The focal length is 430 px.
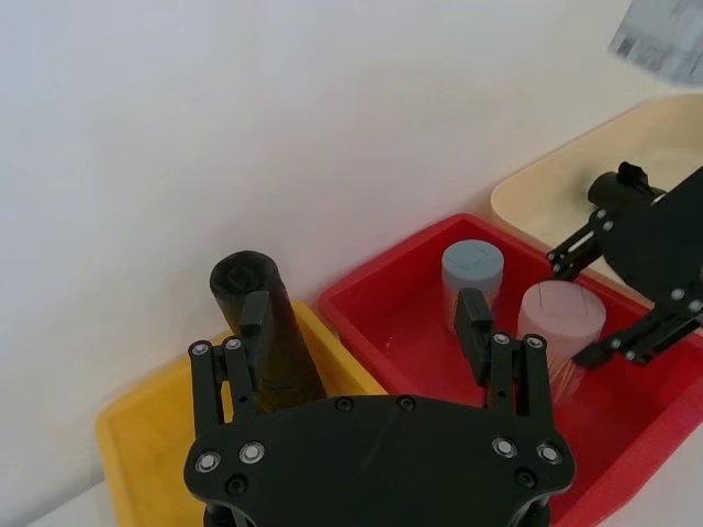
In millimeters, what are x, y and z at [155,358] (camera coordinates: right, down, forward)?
(-151, 73, 335)

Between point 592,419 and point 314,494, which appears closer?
point 314,494

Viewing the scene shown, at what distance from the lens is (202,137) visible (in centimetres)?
27.1

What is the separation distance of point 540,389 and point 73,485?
14.99 inches

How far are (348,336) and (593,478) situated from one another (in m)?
0.198

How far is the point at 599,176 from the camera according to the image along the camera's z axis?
0.550 m

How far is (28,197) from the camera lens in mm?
236

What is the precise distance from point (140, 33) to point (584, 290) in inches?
11.70

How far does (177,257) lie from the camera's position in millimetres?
303

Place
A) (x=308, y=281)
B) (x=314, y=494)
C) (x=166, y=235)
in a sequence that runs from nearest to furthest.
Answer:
(x=314, y=494), (x=166, y=235), (x=308, y=281)

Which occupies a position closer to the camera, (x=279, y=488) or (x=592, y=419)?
(x=279, y=488)

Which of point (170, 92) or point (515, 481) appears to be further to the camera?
point (170, 92)

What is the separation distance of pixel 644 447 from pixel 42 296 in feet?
1.201

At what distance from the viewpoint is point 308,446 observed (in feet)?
0.333

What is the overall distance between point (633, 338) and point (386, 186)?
0.218m

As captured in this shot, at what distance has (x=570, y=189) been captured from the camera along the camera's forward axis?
0.529 m

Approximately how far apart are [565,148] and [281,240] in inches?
13.88

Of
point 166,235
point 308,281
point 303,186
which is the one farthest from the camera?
point 308,281

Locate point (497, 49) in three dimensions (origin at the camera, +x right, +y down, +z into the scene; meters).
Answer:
(0.127, -0.186, 0.371)

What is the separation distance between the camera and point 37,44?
0.678 ft

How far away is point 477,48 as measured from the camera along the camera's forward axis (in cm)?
35.8

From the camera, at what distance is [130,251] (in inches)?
11.15

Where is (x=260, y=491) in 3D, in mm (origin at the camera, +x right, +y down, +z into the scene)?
(-19, 49, 93)
